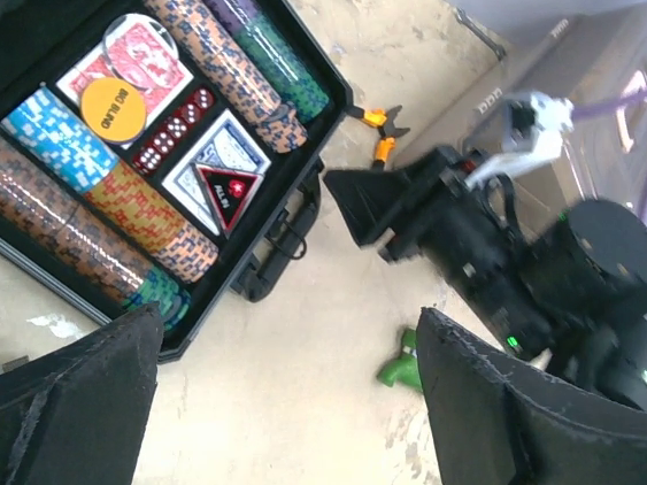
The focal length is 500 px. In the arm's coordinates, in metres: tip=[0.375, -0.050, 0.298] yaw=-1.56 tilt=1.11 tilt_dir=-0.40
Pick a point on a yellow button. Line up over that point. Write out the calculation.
Yellow button: at (113, 104)
Spot straight below the gripper: (77, 302)
Error right in the image ≈ 0.019 m
Error up in the image ≈ 0.146 m
Image right, in the arm's axes = (cos(yaw), sin(yaw)) = (cos(-1.56), sin(-1.56)) = (0.011, -1.000)
Image up, in the arm's axes = (-sin(yaw), cos(yaw)) = (1.000, 0.011)
Move = error right × image right + error up × image up = 0.019 × (0.011, -1.000) + 0.146 × (1.000, 0.011) = (0.146, -0.017) m
New position = tip + move = (0.375, -0.050) + (0.146, -0.017) = (0.521, -0.067) m
Distance to move = √(0.146² + (-0.017)²) = 0.147 m
Lined up before the move (within 0.02 m)? 0.147 ≥ 0.02, so no
